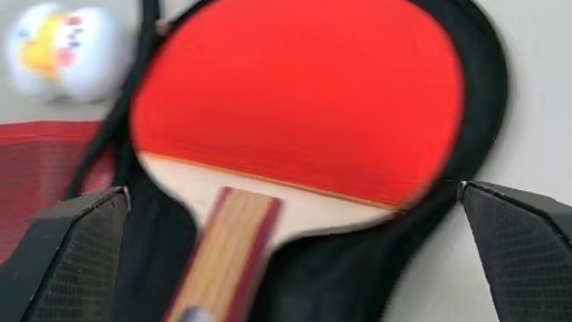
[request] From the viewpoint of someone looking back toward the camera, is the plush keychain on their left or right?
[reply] Right
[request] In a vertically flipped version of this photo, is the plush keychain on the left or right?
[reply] Left
